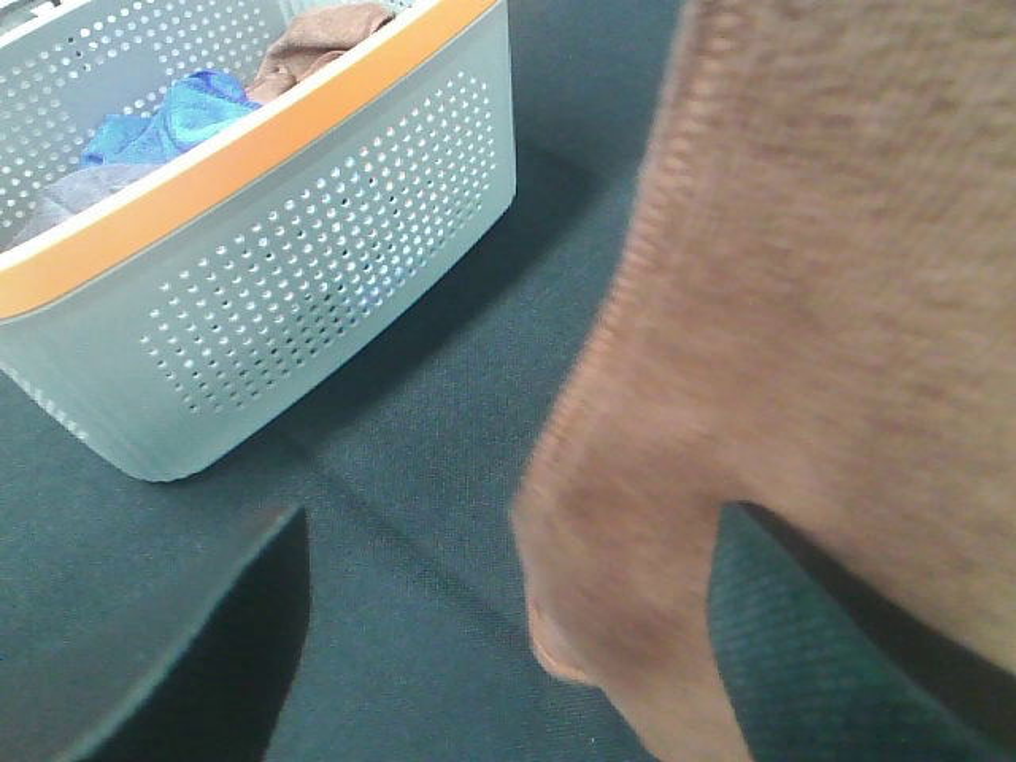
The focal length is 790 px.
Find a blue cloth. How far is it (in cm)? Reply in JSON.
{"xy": [207, 102], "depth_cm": 57.5}
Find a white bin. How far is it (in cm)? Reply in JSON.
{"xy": [181, 310], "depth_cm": 38.3}
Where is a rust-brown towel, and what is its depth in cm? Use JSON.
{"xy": [319, 35], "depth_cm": 59.4}
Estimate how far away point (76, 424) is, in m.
0.40
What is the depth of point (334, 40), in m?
0.59
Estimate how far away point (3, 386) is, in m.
0.52
